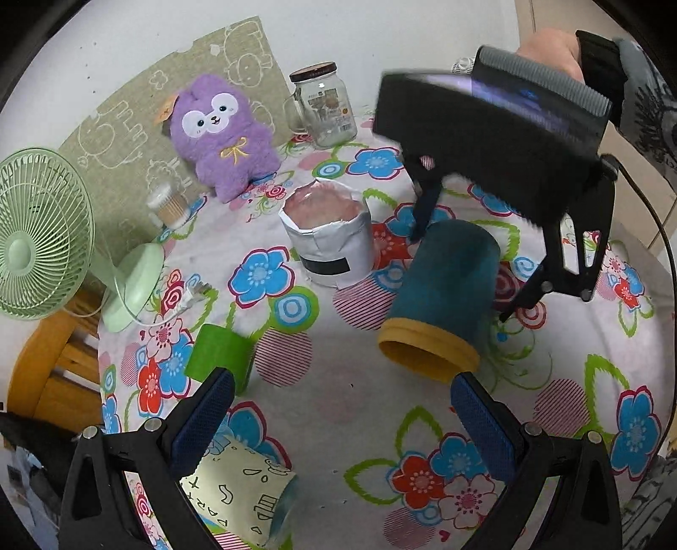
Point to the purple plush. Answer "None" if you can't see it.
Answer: (224, 136)
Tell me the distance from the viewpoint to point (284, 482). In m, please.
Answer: 0.120 m
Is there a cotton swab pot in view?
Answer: yes
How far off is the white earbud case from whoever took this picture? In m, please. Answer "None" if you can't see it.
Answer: None
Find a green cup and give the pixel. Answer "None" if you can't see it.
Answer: (220, 356)
